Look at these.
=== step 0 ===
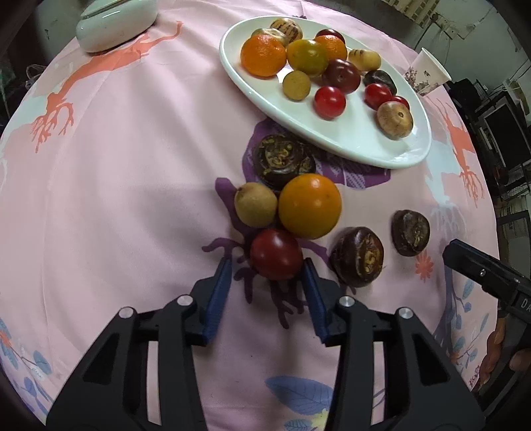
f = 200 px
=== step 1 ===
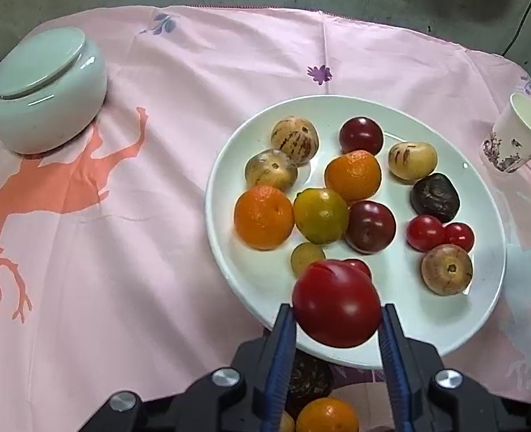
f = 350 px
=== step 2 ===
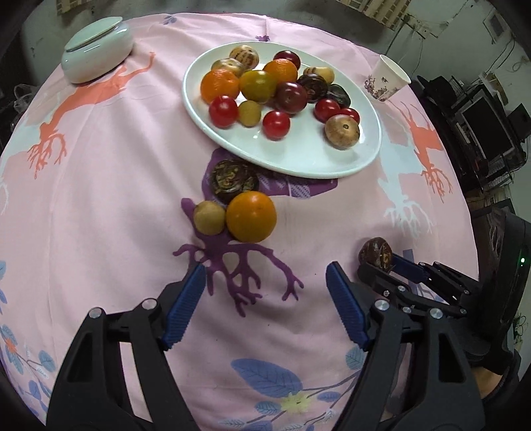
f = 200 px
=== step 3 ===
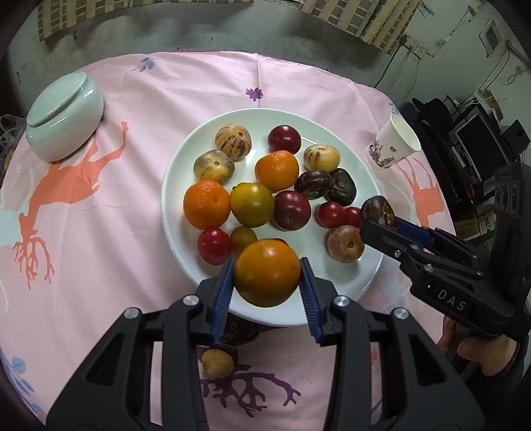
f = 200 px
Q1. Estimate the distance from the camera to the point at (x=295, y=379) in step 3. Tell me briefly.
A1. Around 15.8 cm.

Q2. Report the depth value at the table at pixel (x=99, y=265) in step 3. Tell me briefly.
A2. Looks like 15.0 cm.

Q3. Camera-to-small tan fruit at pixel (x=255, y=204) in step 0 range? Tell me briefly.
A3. Roughly 11.8 cm from the viewpoint.

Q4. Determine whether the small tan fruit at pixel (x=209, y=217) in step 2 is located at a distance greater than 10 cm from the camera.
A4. yes

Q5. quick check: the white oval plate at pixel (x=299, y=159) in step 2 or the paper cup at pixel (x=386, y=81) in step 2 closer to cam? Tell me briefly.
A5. It's the white oval plate.

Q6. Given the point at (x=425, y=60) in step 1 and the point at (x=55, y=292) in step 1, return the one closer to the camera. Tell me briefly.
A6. The point at (x=55, y=292) in step 1.

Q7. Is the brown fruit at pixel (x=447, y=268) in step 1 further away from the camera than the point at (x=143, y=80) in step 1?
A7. no

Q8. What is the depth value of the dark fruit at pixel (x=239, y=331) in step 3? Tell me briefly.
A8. 15.1 cm.

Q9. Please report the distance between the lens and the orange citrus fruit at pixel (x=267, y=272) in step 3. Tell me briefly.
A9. Roughly 9.8 cm from the viewpoint.

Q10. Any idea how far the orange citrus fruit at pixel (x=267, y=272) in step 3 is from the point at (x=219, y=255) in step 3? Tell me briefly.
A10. They're about 8.0 cm apart.

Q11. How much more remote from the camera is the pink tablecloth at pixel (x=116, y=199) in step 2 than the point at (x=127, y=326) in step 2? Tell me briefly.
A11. That's about 9.3 cm.

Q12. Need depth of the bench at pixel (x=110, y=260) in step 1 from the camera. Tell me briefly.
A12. It's about 25.2 cm away.

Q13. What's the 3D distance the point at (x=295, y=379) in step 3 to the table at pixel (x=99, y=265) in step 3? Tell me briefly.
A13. Estimated: 23.3 cm.

